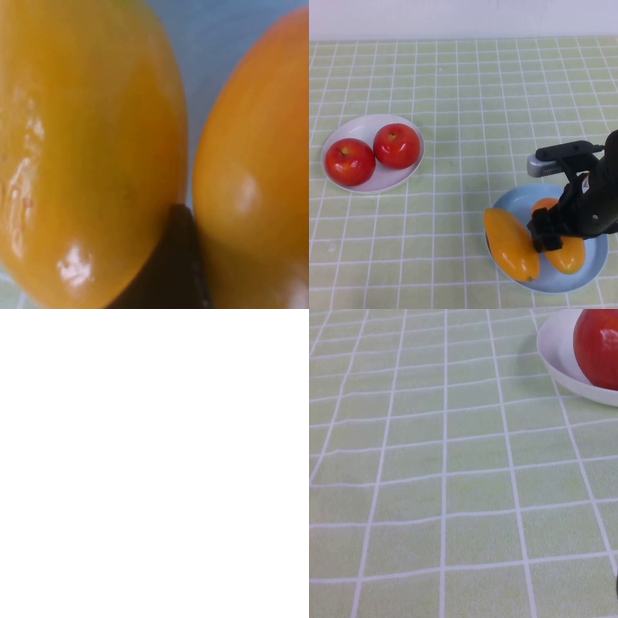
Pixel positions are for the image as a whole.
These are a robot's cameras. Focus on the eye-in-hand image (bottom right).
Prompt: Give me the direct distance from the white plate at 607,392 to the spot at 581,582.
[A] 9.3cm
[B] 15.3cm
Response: B

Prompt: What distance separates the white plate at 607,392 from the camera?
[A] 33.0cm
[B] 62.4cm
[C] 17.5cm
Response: A

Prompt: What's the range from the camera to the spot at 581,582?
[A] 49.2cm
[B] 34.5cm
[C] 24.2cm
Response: C

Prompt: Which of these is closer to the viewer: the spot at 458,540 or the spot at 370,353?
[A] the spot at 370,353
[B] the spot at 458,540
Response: B

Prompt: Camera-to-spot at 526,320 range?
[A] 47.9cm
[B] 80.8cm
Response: A

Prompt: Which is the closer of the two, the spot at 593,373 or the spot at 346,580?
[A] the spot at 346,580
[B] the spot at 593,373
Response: A

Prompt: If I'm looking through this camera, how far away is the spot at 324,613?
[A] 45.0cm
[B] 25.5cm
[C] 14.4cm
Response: B

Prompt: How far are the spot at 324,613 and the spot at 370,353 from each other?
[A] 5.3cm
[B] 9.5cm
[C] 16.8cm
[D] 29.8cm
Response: D

